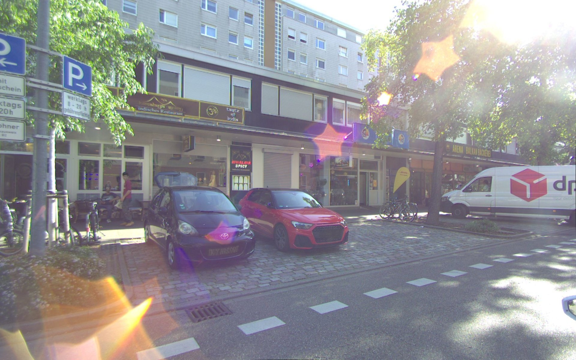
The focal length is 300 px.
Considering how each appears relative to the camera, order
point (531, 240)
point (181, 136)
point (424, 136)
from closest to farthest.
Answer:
point (531, 240), point (181, 136), point (424, 136)

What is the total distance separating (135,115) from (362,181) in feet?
50.6

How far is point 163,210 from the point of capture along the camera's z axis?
234 inches

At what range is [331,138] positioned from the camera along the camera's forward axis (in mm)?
17544

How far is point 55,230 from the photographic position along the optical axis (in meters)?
6.84

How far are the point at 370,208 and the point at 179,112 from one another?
1159cm

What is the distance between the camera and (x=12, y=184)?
11.0 meters

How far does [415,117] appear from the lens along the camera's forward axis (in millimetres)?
12349

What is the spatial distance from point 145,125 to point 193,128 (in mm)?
1698

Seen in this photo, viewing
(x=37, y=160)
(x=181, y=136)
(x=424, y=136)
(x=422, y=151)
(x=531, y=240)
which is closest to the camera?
(x=531, y=240)

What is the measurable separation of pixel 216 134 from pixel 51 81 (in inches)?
304

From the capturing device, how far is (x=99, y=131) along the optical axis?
11297 millimetres

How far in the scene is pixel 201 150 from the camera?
13.5m

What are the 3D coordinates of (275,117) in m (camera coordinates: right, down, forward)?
(-0.76, -3.30, 15.57)

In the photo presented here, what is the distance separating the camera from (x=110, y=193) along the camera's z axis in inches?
423

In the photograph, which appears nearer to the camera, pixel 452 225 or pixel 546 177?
pixel 452 225

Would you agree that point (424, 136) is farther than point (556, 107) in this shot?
Yes

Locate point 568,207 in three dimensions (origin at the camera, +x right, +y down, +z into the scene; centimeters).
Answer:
(1190, 102, 1265)

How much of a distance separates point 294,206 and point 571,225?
12607 millimetres

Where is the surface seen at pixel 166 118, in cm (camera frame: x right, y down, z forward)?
(-446, -221, 1067)

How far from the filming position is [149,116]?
12290 millimetres

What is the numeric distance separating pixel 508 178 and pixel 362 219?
289 inches

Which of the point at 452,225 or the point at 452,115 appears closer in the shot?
the point at 452,115
